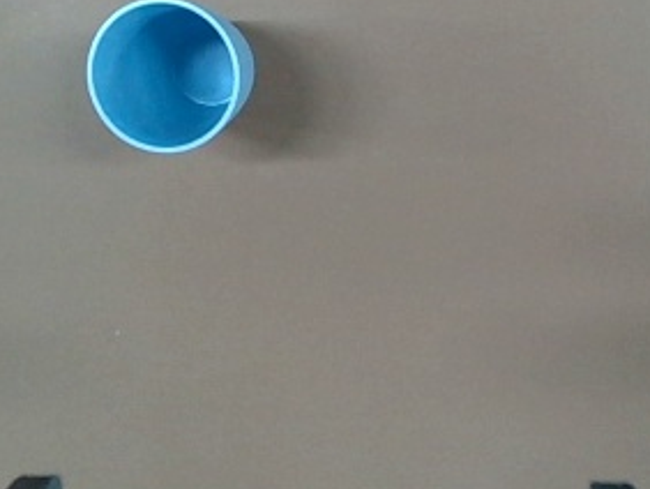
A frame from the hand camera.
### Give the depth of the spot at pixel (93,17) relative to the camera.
21.9 inches

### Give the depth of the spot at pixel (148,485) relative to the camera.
24.8 inches

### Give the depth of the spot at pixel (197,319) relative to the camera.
23.5 inches

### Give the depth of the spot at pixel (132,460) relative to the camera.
24.7 inches

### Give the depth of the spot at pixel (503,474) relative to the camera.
23.7 inches

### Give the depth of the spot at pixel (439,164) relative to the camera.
21.8 inches

